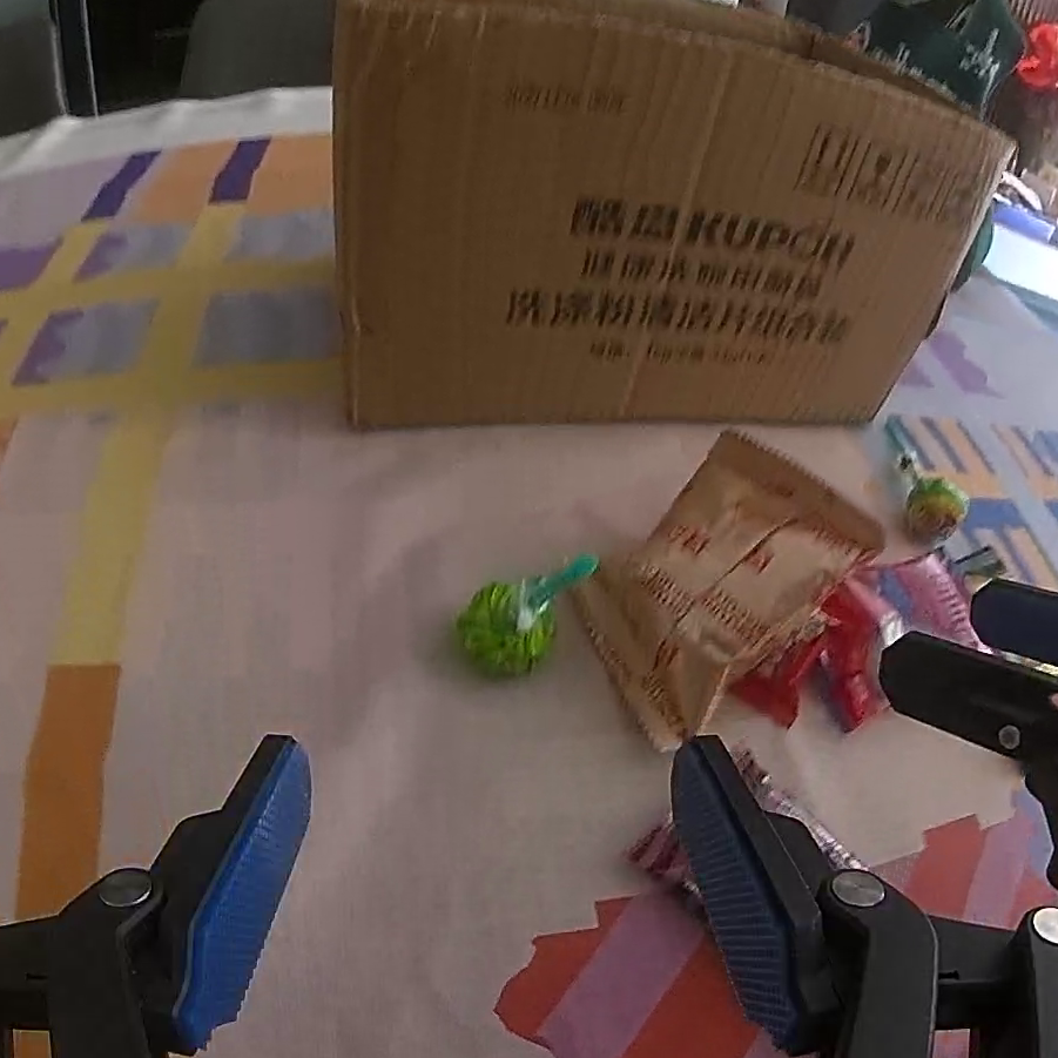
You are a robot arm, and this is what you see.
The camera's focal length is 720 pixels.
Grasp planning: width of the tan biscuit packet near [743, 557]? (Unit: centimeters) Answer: 4.5 centimeters, roughly.
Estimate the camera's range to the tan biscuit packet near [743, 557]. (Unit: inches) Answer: I'd estimate 7.0 inches.
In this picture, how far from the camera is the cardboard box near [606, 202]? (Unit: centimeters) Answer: It's roughly 18.7 centimeters from the lens.
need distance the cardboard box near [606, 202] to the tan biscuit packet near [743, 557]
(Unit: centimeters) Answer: The distance is about 10.7 centimeters.
